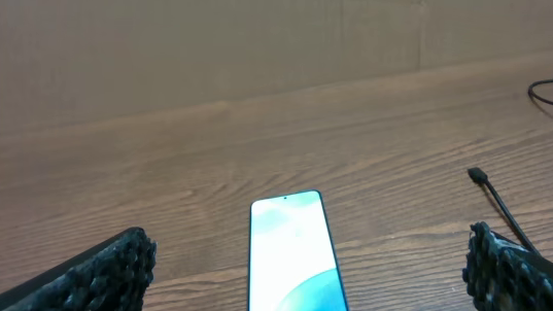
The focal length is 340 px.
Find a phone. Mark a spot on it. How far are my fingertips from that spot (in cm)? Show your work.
Where the fingertips would meet: pixel (309, 244), depth: about 9.5 cm
Phone: pixel (295, 279), depth: about 26.9 cm
Forward = object depth - fingertip depth = 26.9 - 9.5 = 17.4 cm
Right of the fingertips: about -1.3 cm
Down from the fingertips: about 9.0 cm
Total distance = sqrt(forward^2 + right^2 + down^2) = sqrt(17.4^2 + (-1.3)^2 + 9.0^2) = 19.6 cm
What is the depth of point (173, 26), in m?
0.551
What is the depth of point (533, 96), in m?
0.509
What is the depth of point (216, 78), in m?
0.603
